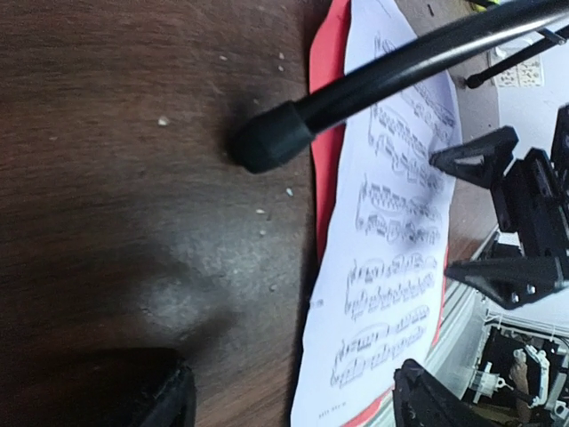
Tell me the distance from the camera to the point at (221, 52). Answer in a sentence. In this image, the depth of the point at (221, 52) is roughly 9.1 cm.
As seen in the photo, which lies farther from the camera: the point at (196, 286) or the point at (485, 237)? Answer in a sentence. As for the point at (196, 286) and the point at (485, 237), the farther away is the point at (485, 237).
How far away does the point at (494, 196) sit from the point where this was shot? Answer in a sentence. The image puts the point at (494, 196) at a depth of 23.7 cm.
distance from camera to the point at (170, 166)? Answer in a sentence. In camera coordinates, the point at (170, 166) has a depth of 8.5 cm.
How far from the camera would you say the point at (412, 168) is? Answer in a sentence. From the viewpoint of this photo, the point at (412, 168) is 19.9 cm away.
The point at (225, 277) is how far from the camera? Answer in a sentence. The range from the camera to the point at (225, 277) is 10.4 cm.
